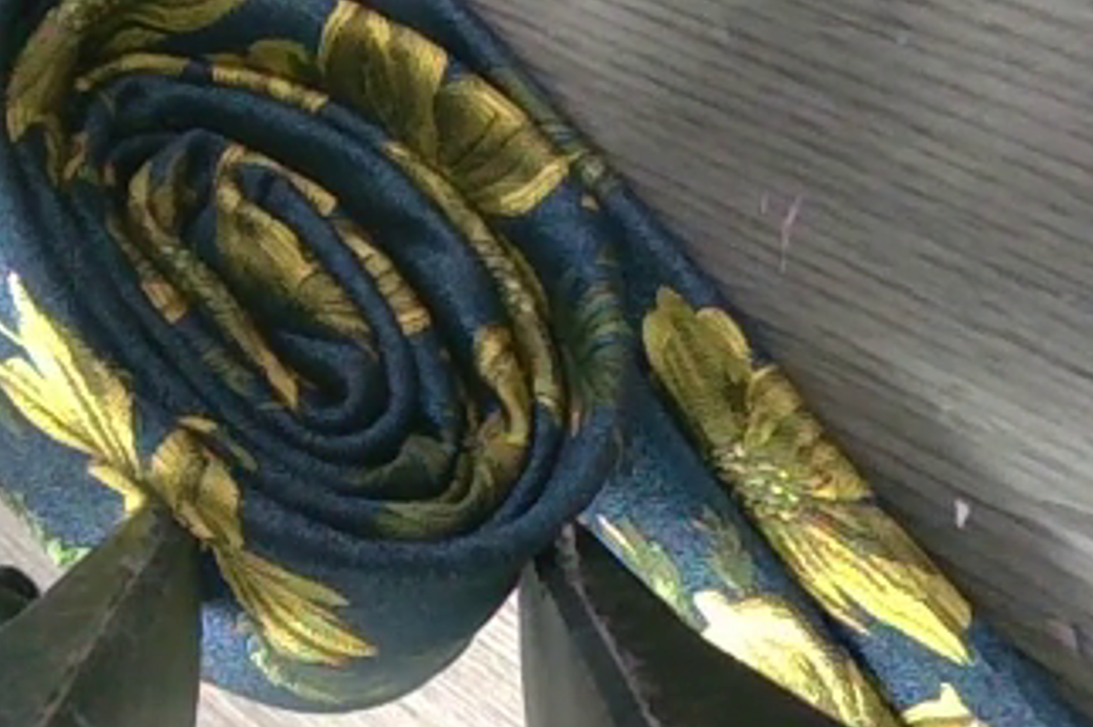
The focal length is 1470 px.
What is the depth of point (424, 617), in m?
0.132
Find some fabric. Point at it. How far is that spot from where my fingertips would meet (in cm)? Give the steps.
Where the fingertips would meet: at (358, 547), depth ≈ 14.9 cm
Fabric: at (319, 316), depth ≈ 14.1 cm
Ahead = object depth - fingertip depth = 14.1 - 14.9 = -0.8 cm
Right of the fingertips ≈ -0.4 cm
Down from the fingertips ≈ -2.3 cm
Distance = sqrt(ahead^2 + right^2 + down^2) = sqrt((-0.8)^2 + (-0.4)^2 + (-2.3)^2) = 2.5 cm
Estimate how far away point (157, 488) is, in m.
0.131
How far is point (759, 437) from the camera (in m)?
0.143
